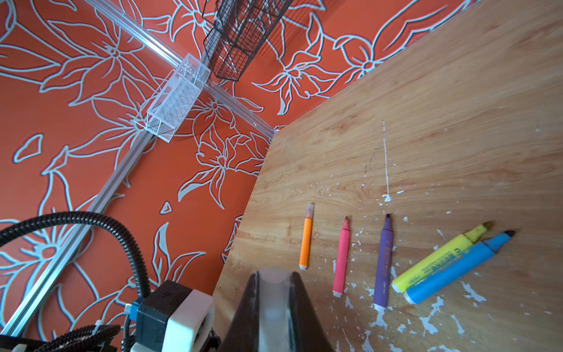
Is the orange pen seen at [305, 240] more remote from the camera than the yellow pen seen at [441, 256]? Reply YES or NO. YES.
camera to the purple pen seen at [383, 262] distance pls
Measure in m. 0.271 metres.
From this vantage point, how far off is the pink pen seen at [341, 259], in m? 0.326 metres.
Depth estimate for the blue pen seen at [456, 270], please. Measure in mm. 208 millimetres.
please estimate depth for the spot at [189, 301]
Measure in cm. 14.8 centimetres.
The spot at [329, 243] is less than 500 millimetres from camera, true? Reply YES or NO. YES.
